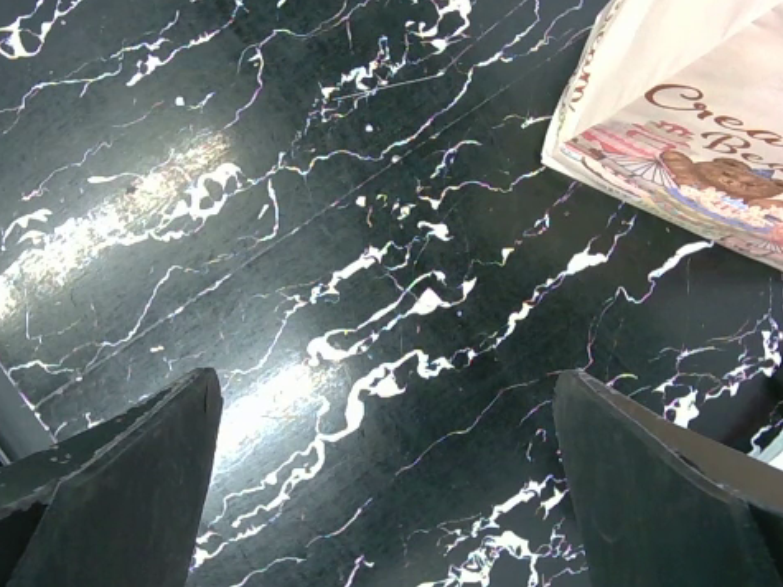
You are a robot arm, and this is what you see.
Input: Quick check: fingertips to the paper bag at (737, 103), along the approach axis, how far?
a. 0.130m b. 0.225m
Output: a
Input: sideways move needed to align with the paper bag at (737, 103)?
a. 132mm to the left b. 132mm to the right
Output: b
